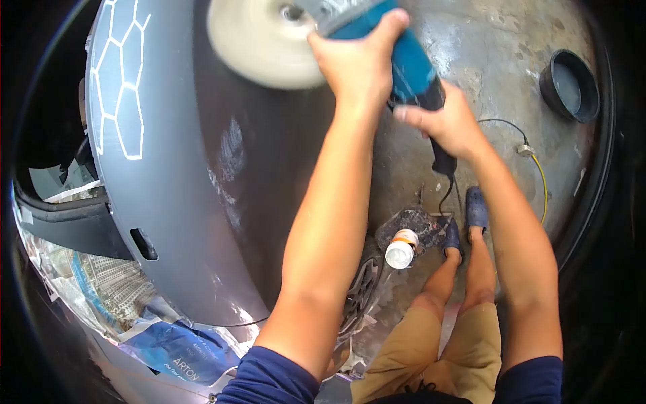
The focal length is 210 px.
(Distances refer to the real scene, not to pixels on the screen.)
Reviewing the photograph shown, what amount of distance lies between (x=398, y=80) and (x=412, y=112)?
43mm

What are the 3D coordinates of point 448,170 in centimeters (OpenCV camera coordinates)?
(22.0, -6.7, 34.0)

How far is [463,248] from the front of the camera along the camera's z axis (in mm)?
896

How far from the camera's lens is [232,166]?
0.849 feet

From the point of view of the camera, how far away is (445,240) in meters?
0.859

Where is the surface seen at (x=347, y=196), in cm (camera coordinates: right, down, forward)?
(1.8, -1.0, 21.7)

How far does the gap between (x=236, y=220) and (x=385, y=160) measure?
0.862 metres

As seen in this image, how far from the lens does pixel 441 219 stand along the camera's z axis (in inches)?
36.49

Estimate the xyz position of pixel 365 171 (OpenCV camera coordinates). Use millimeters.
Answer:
(38, -37, 222)

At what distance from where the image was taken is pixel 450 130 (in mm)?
216

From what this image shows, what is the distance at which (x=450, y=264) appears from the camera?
754 mm

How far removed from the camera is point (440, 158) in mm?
333

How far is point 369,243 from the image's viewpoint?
37.66 inches

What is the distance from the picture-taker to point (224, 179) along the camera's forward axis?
0.251 metres
